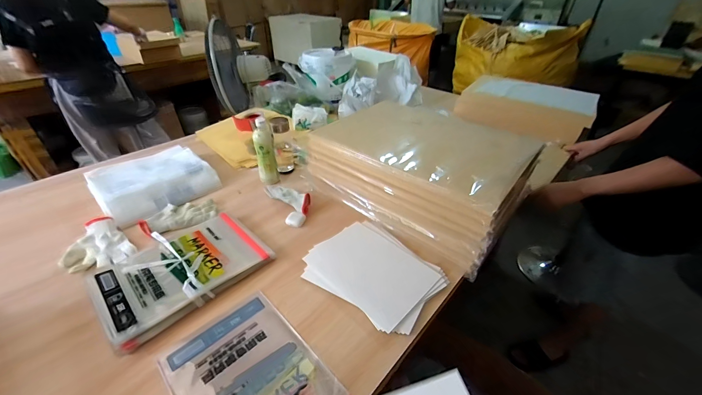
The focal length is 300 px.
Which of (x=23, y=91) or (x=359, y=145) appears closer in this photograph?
(x=359, y=145)

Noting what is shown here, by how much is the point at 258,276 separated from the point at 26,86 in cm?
228.3

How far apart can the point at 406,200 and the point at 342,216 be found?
0.20 metres

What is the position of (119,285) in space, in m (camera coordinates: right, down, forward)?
(-0.486, 0.186, 0.629)

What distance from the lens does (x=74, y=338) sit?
0.56 m

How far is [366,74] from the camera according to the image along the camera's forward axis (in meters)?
1.52

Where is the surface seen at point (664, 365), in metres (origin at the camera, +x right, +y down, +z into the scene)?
(1.360, 0.726, 1.295)

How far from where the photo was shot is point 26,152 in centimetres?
193.2

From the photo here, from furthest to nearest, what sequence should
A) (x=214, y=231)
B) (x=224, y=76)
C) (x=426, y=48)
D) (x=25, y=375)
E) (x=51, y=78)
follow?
(x=426, y=48)
(x=51, y=78)
(x=224, y=76)
(x=214, y=231)
(x=25, y=375)

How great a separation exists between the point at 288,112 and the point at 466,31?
1.67 m

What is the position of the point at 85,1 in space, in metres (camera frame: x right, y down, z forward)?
(-1.378, -1.017, 1.553)

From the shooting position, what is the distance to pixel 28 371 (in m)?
0.52

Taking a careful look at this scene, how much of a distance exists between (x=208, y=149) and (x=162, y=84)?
4.799 ft

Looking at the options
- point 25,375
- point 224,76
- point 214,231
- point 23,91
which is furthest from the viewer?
point 23,91

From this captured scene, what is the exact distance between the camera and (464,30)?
2194mm

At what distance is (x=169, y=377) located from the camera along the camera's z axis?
517mm

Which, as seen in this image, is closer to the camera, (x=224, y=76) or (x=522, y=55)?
(x=224, y=76)

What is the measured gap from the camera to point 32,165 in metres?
1.98

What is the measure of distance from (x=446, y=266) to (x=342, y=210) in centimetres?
31.6

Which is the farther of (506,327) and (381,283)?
(506,327)

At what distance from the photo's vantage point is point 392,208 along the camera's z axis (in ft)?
2.46

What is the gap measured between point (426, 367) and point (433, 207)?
603mm

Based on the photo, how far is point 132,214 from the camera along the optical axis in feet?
2.68
